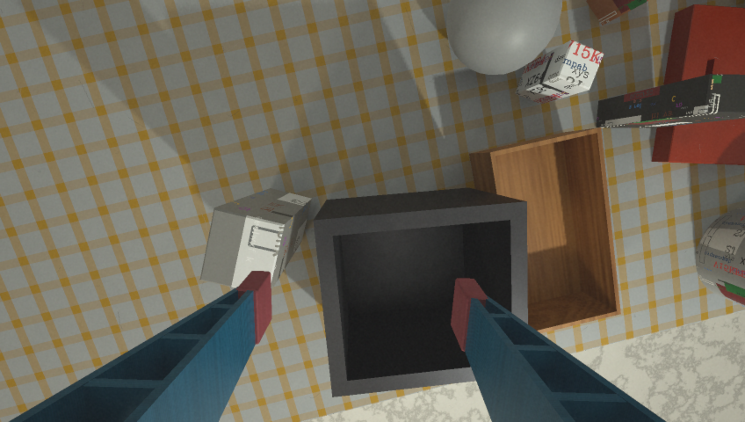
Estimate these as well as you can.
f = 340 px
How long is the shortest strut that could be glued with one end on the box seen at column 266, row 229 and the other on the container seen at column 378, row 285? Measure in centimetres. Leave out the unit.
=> 1.1
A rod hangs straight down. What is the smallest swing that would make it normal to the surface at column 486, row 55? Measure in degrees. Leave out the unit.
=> 65
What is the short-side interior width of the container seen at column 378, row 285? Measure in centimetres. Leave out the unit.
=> 8.1
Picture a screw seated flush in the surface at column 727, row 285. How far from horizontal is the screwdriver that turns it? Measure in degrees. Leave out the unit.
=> 6
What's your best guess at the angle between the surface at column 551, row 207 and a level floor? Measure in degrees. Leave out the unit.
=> 0
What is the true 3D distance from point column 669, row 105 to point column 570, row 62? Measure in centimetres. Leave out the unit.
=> 6.4
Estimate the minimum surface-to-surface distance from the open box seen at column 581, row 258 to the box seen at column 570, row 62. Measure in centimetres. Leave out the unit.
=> 2.4
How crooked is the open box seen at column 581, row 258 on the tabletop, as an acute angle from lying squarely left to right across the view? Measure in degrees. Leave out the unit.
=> 77
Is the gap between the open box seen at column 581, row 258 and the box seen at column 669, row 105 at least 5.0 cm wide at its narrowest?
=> No
